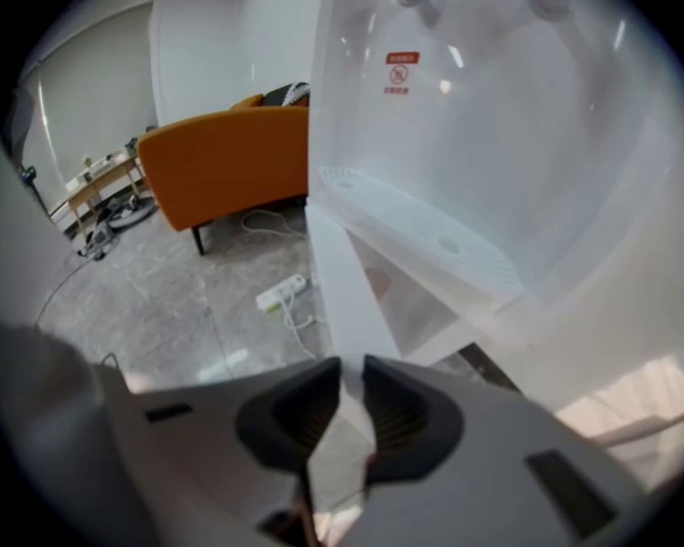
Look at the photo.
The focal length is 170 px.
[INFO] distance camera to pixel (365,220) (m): 0.139
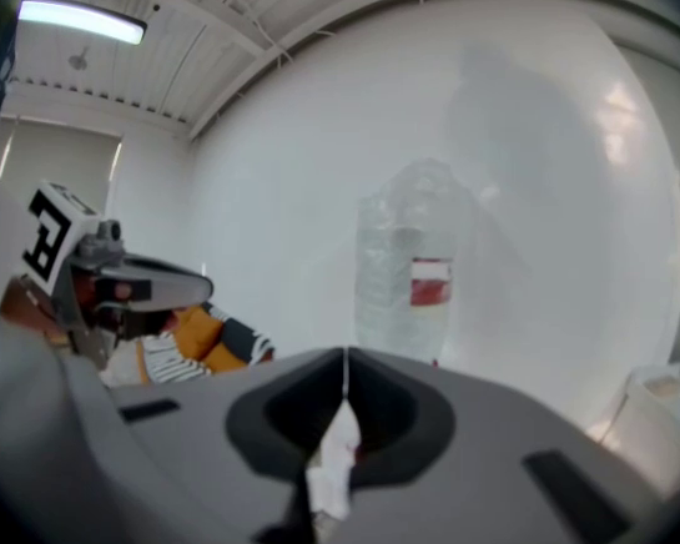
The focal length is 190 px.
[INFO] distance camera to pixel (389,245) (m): 0.378
